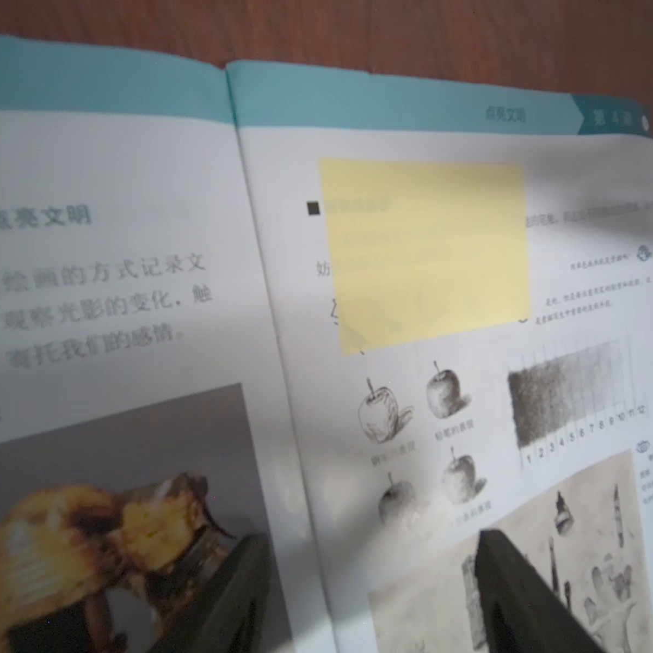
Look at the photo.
### Gripper needs to go left or right to reach the book @ [292, 302]?
left

### Tell me how to nudge the arm so it's aiming right at the sticky note @ [426, 225]. A rough figure will do. Write numbers in words.
right one centimetre, up six centimetres

### If the end effector travels 9.1 centimetres straight along where it's pointed, does it stop short of the sticky note @ [426, 225]? Write 1 for yes and 0 for no.
0

### How far is it, along the gripper's heading, from the fingertips to the book @ [292, 302]? A rough figure will do. Write numbers in words.
three centimetres

### in the cam frame, jaws up or down toward the book @ [292, 302]
up

